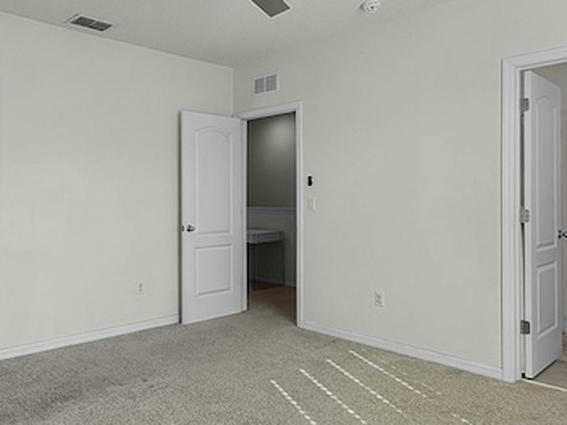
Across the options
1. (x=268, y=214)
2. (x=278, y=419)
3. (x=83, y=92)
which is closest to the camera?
(x=278, y=419)

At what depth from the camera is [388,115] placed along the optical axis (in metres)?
4.13

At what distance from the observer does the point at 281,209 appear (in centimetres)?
688

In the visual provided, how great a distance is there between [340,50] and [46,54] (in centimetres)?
247

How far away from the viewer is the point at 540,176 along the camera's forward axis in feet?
12.5

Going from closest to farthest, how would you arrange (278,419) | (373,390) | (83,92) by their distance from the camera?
(278,419), (373,390), (83,92)

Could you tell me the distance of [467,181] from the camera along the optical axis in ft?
12.4

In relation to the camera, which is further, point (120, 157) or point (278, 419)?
point (120, 157)

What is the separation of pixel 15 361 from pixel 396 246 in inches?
119

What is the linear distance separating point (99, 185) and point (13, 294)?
1.14 m

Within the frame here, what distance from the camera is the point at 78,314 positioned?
4005 millimetres

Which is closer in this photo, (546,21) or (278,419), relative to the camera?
(278,419)

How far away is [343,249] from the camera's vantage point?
4439 millimetres

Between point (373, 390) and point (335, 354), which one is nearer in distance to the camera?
point (373, 390)

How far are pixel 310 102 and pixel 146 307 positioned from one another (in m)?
2.42

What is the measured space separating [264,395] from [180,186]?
7.51 ft

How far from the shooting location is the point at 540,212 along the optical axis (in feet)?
12.5

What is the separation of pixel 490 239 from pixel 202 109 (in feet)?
9.25

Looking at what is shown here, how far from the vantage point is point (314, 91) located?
4.56 m

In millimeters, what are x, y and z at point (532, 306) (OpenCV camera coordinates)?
(1595, 603, 3701)

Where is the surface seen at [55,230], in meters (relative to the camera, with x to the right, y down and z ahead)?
(-1.86, 0.15, 3.83)

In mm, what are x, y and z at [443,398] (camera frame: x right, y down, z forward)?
(915, 1095, 3274)

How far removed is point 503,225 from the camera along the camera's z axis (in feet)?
11.9
